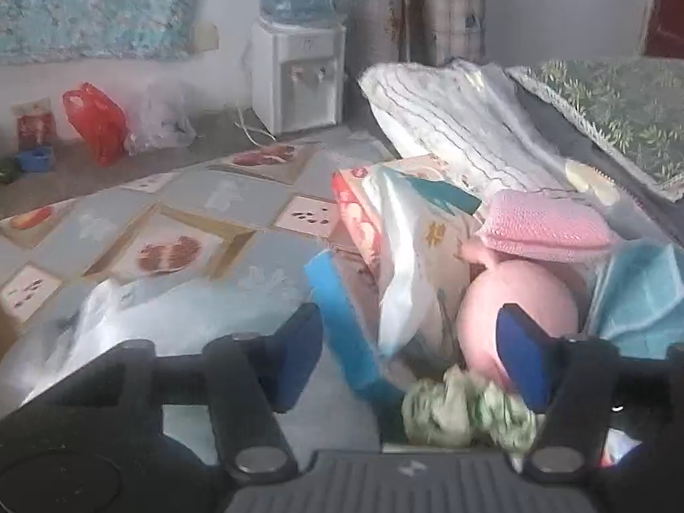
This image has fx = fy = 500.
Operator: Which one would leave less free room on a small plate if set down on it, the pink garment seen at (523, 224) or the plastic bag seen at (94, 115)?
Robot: the plastic bag
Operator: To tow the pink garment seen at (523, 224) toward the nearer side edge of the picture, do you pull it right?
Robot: yes
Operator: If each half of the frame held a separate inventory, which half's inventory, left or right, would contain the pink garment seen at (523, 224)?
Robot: right
